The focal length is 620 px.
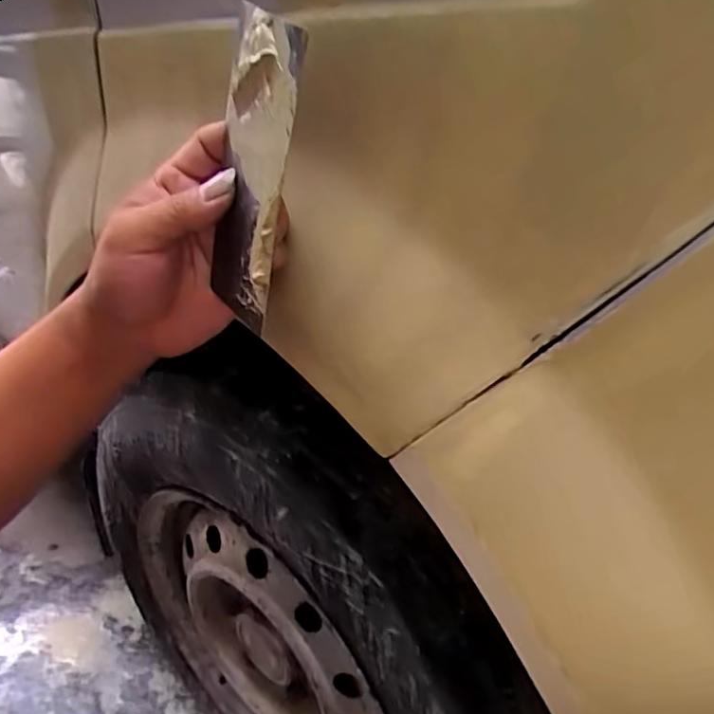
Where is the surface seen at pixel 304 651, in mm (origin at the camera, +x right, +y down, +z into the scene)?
(-45, 253, 537)

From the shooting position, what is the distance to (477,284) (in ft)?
0.931

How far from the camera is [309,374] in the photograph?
33.7 centimetres

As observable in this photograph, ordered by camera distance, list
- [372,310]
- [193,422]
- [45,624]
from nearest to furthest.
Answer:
1. [372,310]
2. [193,422]
3. [45,624]

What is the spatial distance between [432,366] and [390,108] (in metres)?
0.122

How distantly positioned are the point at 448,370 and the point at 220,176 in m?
0.144

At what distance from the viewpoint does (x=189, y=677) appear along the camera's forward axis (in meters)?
0.764

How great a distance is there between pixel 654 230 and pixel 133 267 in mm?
229

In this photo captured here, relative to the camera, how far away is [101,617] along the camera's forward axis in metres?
1.037

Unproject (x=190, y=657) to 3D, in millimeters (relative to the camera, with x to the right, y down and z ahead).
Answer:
(-202, 364, 760)

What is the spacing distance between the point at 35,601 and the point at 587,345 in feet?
3.733

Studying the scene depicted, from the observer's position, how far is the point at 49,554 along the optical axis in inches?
46.55

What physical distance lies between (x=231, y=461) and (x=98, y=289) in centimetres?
19.9

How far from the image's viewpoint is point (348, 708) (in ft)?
1.774

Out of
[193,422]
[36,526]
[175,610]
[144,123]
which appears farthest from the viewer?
[36,526]

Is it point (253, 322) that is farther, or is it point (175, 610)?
point (175, 610)

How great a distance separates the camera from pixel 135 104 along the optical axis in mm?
418

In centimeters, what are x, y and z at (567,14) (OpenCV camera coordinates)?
(7.9, -12.8, 22.9)

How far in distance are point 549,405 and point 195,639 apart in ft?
2.082

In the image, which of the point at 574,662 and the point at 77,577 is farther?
the point at 77,577

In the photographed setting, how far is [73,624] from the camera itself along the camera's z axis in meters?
1.035

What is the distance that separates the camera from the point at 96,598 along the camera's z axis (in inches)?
42.34

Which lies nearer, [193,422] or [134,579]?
[193,422]
